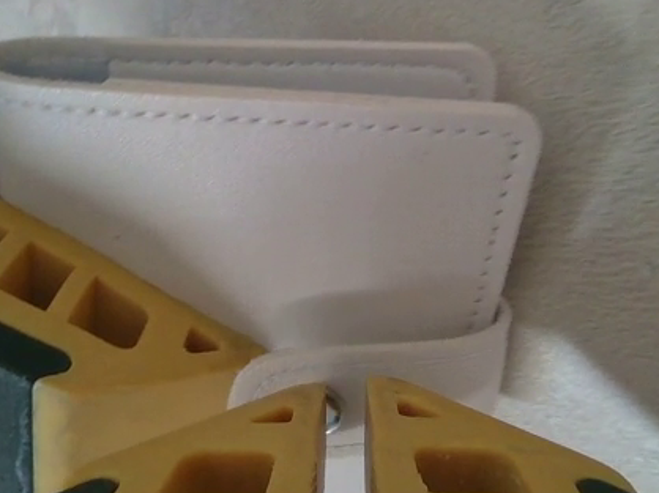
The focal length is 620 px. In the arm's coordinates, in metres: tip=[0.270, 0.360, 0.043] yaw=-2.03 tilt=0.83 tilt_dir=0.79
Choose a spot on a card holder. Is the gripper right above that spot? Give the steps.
Card holder: pixel (323, 192)
Where the gripper would land: (347, 408)
Error right in the image ~ -0.002 m
Error up in the image ~ 0.034 m
Image right, in the arm's axes = (cos(yaw), sin(yaw)) = (cos(-2.03), sin(-2.03)) = (-0.443, -0.896)
Image up, in the arm's axes = (-sin(yaw), cos(yaw)) = (0.896, -0.443)
Move = error right * image right + error up * image up = -0.002 * (-0.443, -0.896) + 0.034 * (0.896, -0.443) = (0.031, -0.013) m
Goal = tip + move = (0.270, 0.360) + (0.031, -0.013) = (0.301, 0.347) m
Length of the move = sqrt(0.031**2 + (-0.013)**2) = 0.034 m
Lined up (within 0.02 m)? 0.034 >= 0.02, so no
